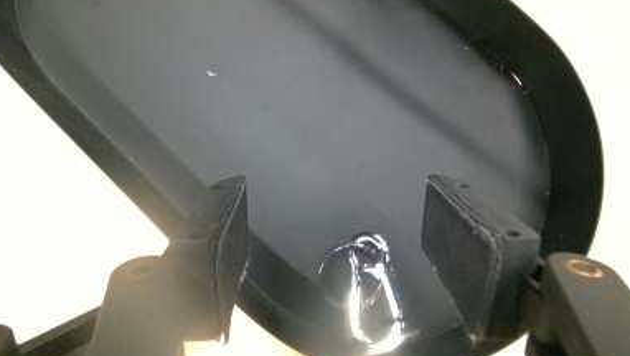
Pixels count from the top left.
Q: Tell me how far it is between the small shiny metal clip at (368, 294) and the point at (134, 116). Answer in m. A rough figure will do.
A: 0.14 meters
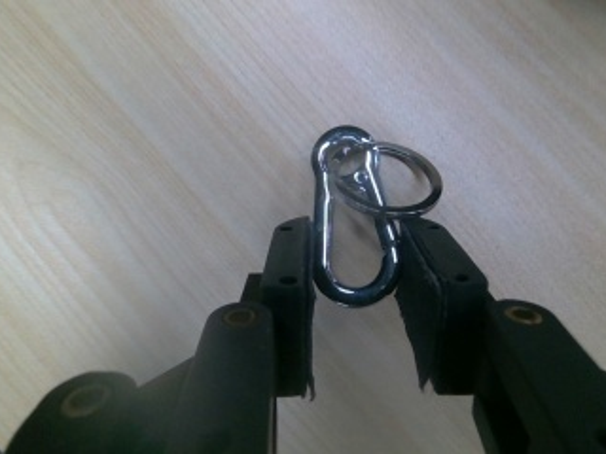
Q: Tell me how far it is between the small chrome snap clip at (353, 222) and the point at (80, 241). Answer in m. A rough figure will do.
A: 0.09 meters
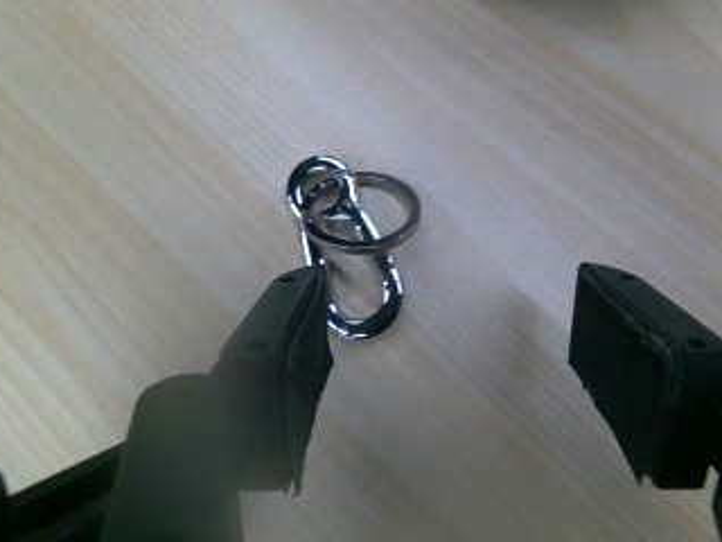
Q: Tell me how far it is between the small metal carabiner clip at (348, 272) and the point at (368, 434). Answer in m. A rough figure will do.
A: 0.04 meters
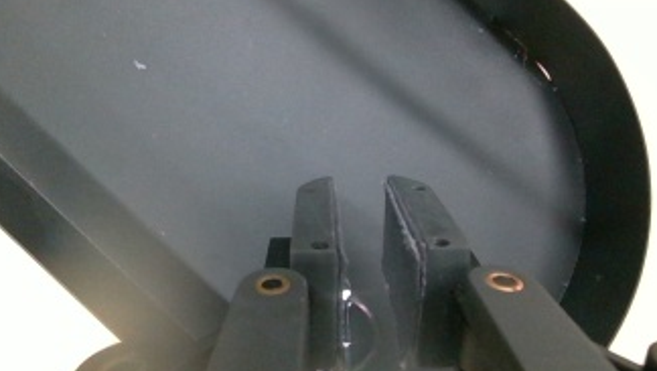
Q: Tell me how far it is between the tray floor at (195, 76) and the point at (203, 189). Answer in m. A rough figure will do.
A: 0.04 meters
